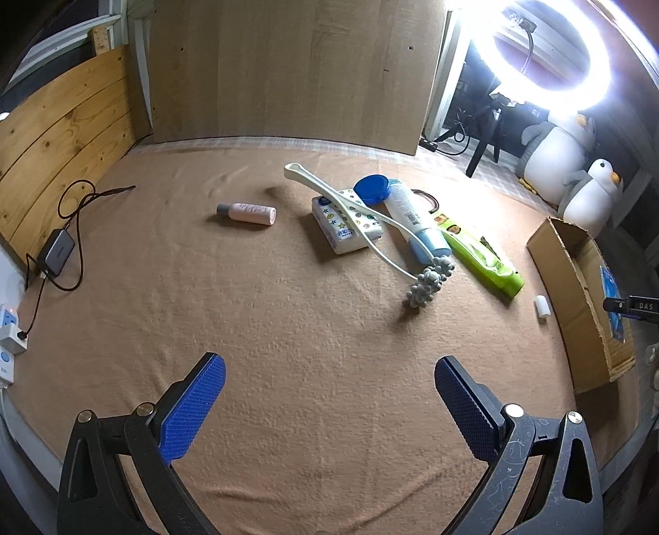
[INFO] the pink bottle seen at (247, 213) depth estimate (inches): 10.6
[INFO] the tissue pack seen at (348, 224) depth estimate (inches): 10.1
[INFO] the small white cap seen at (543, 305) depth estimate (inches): 9.7
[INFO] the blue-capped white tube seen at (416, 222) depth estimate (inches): 10.7
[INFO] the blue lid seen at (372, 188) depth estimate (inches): 12.1
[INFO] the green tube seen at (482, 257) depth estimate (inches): 10.7
